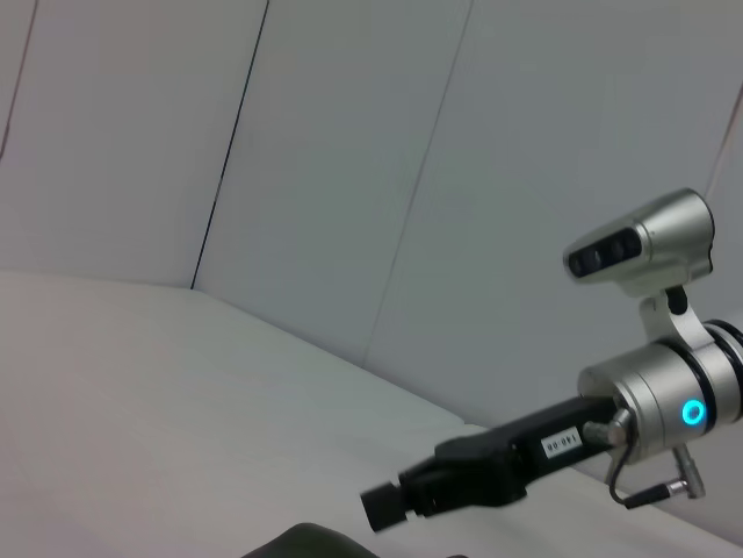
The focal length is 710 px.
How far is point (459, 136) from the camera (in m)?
0.999
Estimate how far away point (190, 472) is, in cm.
54.0
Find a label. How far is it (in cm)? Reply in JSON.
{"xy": [565, 441], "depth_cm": 43.7}
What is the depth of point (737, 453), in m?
0.788
